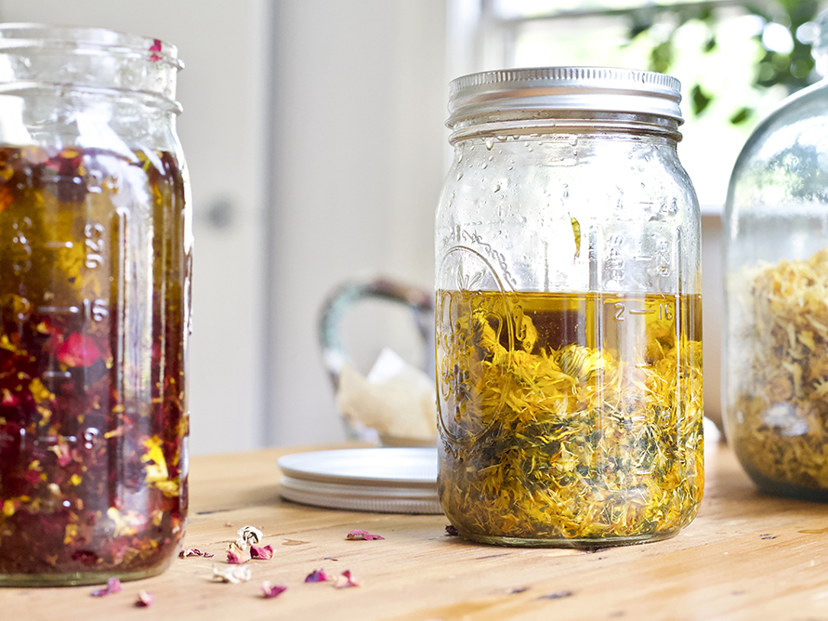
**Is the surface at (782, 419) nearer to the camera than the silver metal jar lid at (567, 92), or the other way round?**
The silver metal jar lid at (567, 92).

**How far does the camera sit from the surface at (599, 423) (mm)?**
597 millimeters.

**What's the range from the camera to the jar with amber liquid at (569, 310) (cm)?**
59.9 centimeters.

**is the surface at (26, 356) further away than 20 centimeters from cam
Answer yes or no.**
Yes.

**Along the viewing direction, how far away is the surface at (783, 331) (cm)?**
73.6 centimeters.

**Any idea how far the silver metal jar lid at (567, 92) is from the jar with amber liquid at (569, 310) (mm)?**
80 millimeters.

